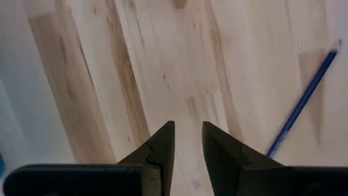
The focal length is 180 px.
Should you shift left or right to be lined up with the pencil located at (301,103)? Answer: The pencil located at (301,103)? right.
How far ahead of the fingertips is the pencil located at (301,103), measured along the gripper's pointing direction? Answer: Looks like 9.2 cm.
